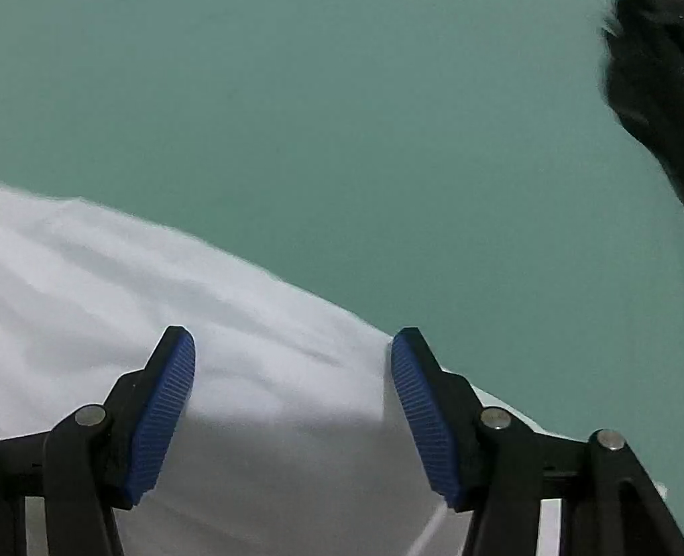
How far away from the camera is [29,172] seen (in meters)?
0.124

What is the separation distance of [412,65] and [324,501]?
0.201 meters

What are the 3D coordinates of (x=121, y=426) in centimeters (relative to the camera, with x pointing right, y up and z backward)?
(-4.4, -3.2, -7.2)

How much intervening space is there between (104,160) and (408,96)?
0.139m

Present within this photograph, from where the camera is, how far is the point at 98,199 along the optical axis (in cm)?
12.6

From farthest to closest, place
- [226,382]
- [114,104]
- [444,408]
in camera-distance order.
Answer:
[114,104], [226,382], [444,408]

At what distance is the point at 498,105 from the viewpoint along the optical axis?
7.73 inches

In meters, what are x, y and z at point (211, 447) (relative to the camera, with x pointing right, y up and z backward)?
(-0.035, -0.048, -0.103)

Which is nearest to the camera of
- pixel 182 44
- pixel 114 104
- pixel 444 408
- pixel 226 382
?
pixel 444 408

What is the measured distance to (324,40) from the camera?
191mm

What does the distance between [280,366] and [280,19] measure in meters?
0.186

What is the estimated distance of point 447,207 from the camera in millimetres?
156

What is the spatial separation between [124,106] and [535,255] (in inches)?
7.21

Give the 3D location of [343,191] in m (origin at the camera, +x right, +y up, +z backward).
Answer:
(0.001, 0.032, -0.149)

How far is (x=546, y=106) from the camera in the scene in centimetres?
20.9

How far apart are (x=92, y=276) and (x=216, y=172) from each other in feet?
0.191

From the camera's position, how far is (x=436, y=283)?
14.0cm

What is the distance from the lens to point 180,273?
0.119 meters

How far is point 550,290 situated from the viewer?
0.150 meters

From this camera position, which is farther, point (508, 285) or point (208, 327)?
point (508, 285)

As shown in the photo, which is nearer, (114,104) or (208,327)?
(208,327)

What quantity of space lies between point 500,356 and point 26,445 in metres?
0.139

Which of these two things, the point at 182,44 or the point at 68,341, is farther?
the point at 182,44
